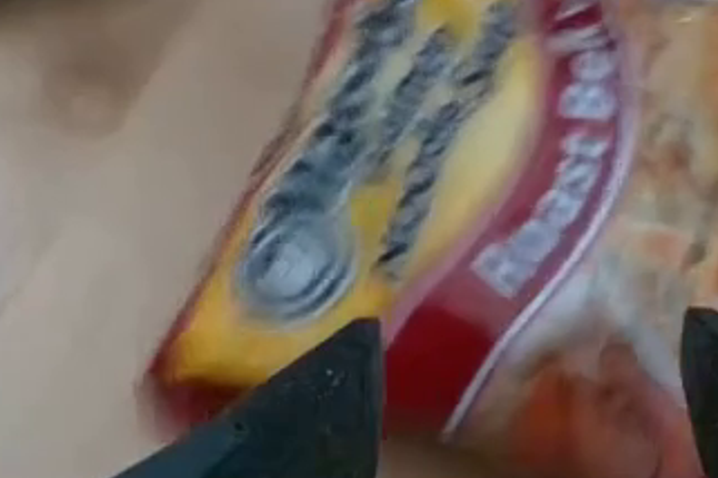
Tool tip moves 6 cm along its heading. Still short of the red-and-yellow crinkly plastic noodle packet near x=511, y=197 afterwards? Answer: no
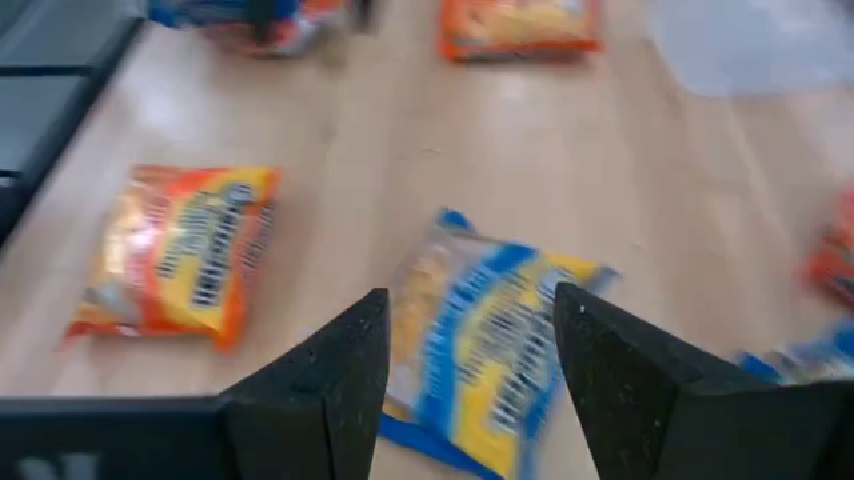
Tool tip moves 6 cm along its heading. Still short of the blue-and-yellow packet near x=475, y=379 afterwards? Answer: yes
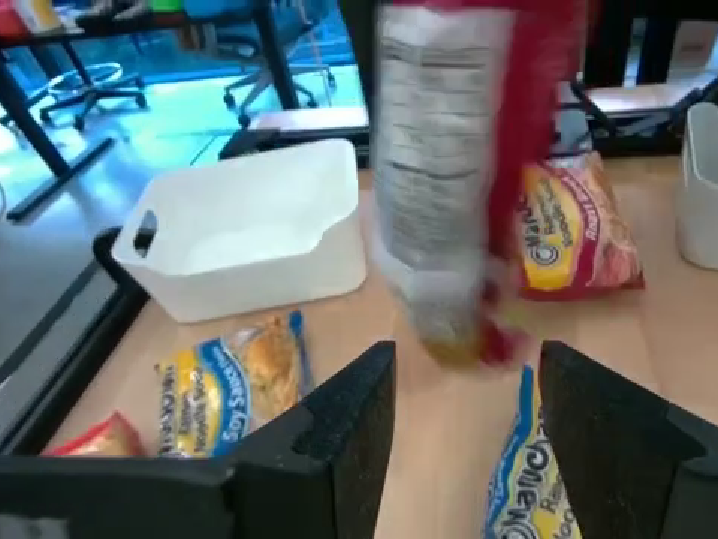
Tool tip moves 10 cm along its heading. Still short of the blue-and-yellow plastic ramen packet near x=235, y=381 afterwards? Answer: yes
